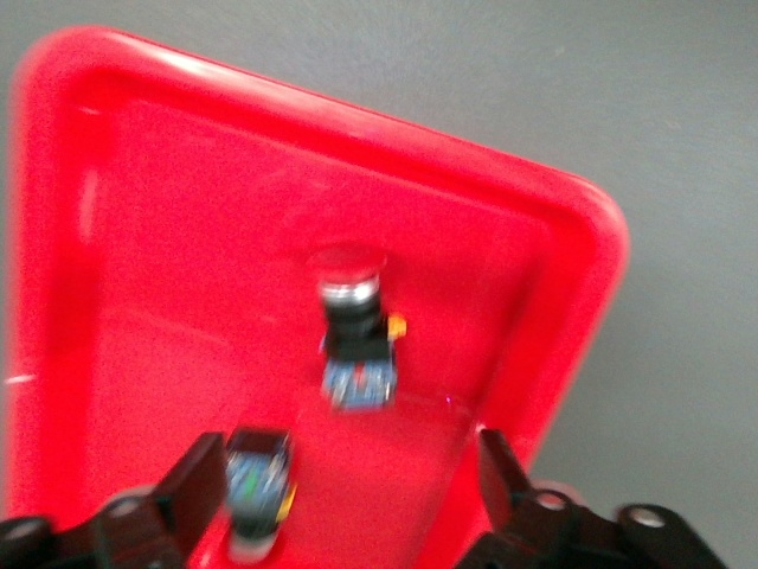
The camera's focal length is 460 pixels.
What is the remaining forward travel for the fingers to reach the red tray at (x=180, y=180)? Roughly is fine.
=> 6 centimetres.
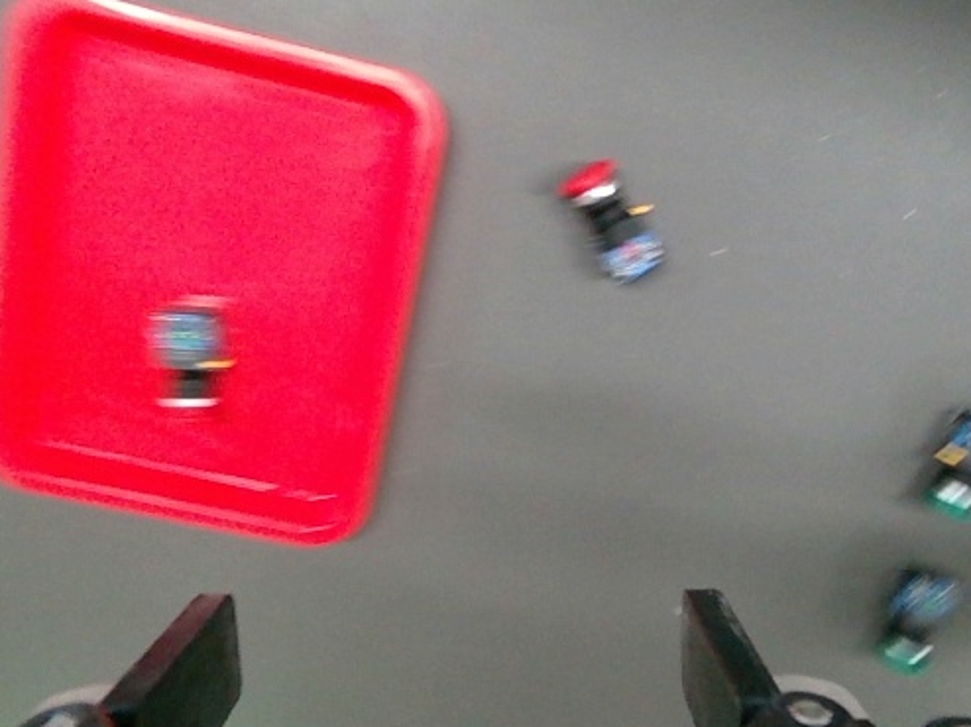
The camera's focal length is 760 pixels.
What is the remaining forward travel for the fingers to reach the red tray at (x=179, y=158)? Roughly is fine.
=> 36 centimetres.
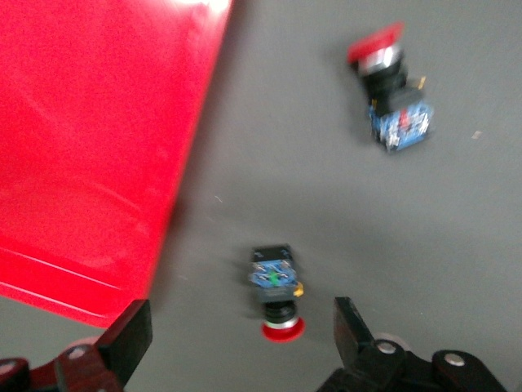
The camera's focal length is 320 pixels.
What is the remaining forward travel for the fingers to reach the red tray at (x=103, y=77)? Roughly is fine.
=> 9 centimetres.
